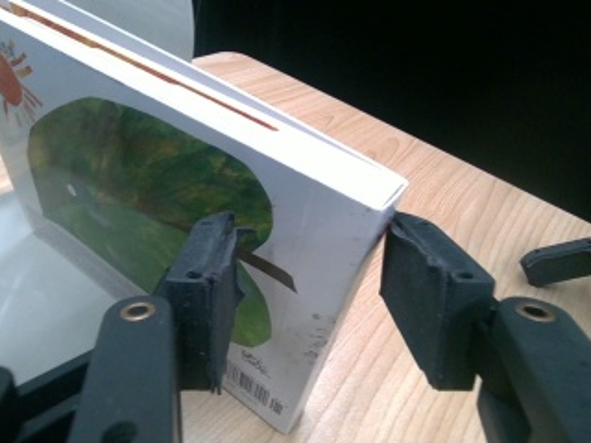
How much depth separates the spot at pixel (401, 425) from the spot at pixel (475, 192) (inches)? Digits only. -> 6.4
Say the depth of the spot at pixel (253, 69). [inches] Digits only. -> 18.1
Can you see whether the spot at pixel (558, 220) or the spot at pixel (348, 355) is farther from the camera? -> spot at pixel (558, 220)
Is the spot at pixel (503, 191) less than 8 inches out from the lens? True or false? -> False.
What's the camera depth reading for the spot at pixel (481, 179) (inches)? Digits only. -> 14.3
